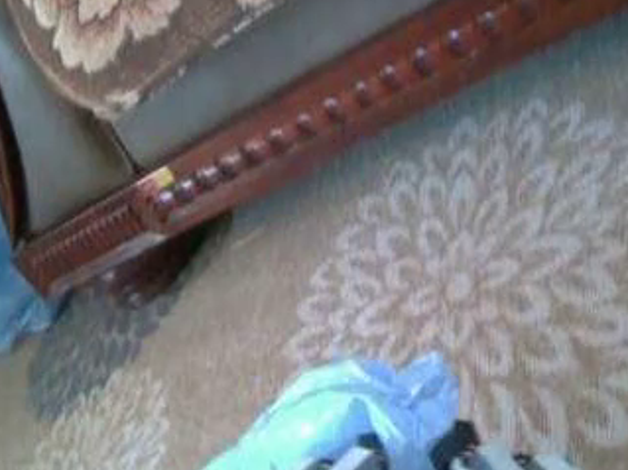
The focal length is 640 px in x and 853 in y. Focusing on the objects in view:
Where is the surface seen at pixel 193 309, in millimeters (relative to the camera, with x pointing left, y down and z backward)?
(172, 82, -956)

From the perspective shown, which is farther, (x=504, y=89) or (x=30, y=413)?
(x=30, y=413)

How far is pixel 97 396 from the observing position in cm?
97.2

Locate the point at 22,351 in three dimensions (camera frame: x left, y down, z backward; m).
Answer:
(0.524, 0.158, -1.209)

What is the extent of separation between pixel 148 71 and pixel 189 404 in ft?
1.060

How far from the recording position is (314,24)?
2.386 ft

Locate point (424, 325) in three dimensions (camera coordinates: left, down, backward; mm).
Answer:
(-118, 72, -673)

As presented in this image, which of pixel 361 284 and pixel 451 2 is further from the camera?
pixel 361 284

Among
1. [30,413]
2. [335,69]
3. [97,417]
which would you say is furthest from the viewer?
[30,413]

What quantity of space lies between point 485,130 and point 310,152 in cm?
22.1

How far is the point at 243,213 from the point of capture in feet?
3.384

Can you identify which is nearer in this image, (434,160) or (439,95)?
(439,95)

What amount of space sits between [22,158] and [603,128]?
750mm

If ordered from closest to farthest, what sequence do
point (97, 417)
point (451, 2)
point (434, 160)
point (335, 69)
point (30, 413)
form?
point (451, 2) < point (335, 69) < point (434, 160) < point (97, 417) < point (30, 413)

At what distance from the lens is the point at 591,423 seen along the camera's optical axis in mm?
505

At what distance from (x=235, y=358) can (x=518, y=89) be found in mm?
446

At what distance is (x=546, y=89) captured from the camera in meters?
0.769

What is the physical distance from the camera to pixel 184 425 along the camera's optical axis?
2.686 ft

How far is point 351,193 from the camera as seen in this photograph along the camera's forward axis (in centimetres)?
88.6

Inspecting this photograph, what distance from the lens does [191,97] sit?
80.9 centimetres

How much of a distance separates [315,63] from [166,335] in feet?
1.297

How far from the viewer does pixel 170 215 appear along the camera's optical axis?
90.6 cm

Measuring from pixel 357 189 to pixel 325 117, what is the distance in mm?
133
